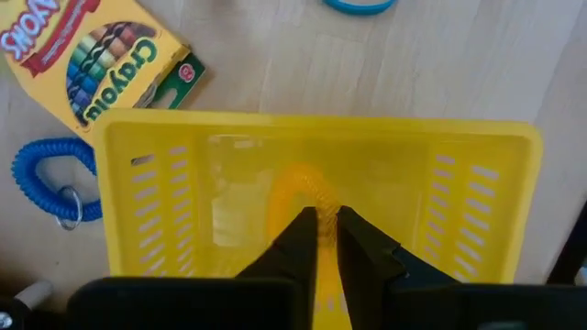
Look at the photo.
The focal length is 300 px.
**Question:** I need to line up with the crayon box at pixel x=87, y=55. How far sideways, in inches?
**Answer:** It comes to 4.3 inches left.

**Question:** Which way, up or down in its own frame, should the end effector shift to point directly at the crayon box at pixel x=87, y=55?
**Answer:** Move the gripper up.

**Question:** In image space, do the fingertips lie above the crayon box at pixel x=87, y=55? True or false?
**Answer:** False.

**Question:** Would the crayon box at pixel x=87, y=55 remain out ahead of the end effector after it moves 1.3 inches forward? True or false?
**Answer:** True

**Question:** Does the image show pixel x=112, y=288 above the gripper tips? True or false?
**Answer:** False.

